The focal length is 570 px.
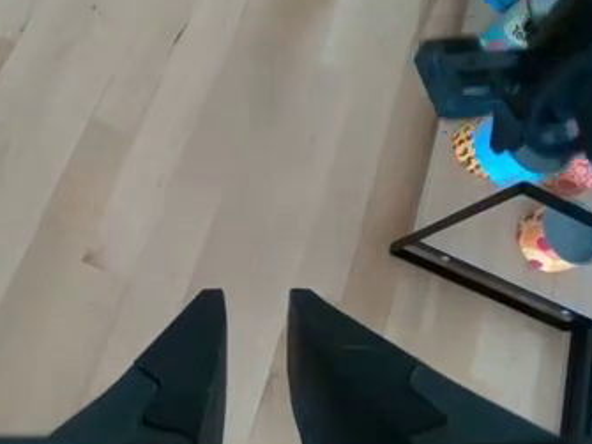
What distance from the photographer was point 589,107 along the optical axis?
366 millimetres

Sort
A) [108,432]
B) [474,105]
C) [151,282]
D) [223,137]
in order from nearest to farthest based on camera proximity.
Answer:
[108,432]
[474,105]
[151,282]
[223,137]

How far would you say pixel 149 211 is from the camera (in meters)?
0.507

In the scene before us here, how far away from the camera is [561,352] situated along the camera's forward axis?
0.625 m

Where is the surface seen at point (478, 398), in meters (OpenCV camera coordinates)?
(0.020, 0.020, 0.070)

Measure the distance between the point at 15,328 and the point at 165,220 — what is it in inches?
6.28

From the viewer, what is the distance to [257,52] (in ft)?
1.973

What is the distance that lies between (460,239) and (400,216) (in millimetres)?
65

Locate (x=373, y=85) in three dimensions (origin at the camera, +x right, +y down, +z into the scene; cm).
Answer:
(8.0, -14.7, 64.2)

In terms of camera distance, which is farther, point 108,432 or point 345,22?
point 345,22

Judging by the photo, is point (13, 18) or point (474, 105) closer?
point (474, 105)

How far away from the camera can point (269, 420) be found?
496mm

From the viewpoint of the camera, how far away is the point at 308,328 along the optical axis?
9.0cm

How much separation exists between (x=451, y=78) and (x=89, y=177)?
31.1 centimetres

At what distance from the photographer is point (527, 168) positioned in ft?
1.516

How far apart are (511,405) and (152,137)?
425 millimetres

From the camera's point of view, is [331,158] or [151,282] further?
[331,158]

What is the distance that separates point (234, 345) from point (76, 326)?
5.40 inches

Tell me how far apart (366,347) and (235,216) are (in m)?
0.462

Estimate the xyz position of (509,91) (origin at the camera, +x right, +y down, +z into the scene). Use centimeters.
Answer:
(12.5, -7.8, 36.9)

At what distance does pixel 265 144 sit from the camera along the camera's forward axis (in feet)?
1.878

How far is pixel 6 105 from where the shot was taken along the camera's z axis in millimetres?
484

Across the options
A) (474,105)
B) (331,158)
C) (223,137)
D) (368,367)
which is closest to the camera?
(368,367)
